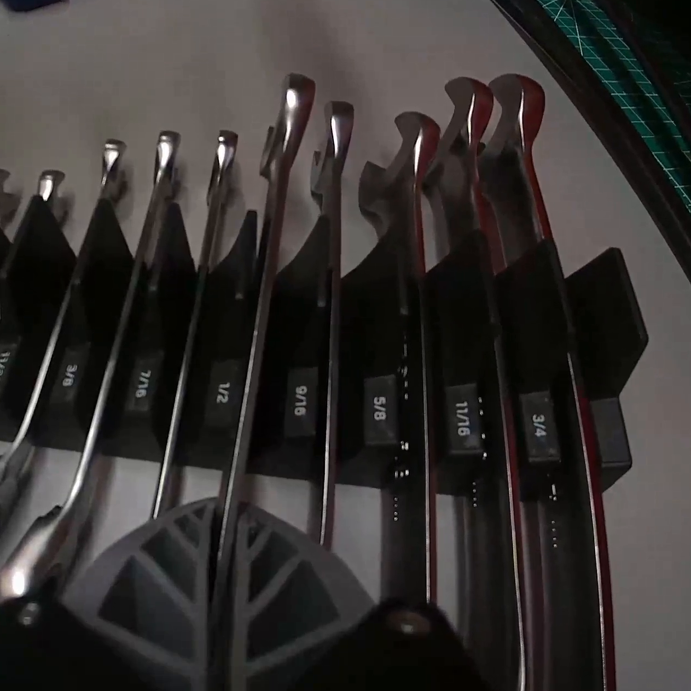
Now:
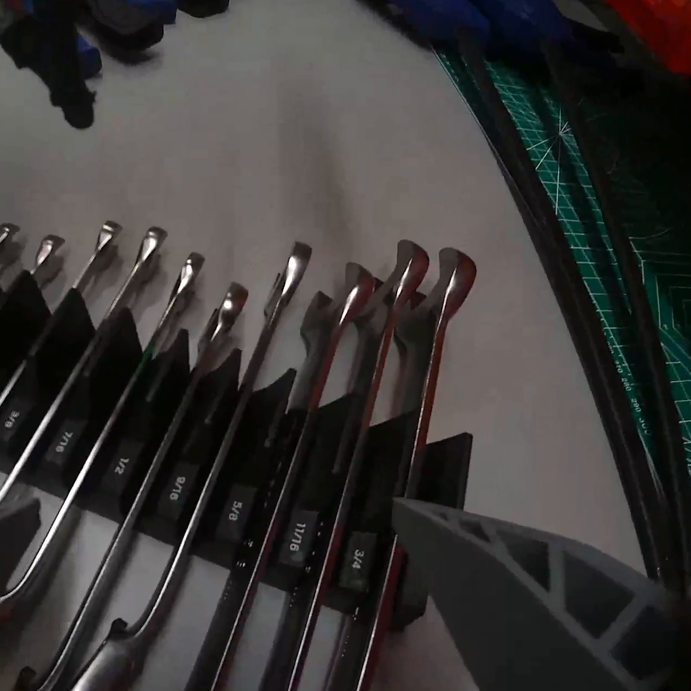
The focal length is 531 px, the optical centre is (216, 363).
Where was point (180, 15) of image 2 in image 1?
out of view
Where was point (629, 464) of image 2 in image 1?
out of view
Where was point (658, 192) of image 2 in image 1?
[682, 42]
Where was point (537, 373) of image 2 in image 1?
[603, 223]
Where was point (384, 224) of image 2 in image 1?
[403, 95]
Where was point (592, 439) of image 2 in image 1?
[677, 286]
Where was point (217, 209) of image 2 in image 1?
[213, 102]
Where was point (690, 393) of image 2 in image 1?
out of view
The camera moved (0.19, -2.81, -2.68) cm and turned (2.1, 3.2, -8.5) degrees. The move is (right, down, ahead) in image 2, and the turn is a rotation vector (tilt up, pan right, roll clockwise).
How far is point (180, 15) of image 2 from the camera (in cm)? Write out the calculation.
Same point in image 1: out of view, so can't triangulate
Depth by eye ≈ 34.2 cm
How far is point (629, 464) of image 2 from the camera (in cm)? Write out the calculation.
Same point in image 1: out of view, so can't triangulate
Depth by eye ≈ 19.1 cm
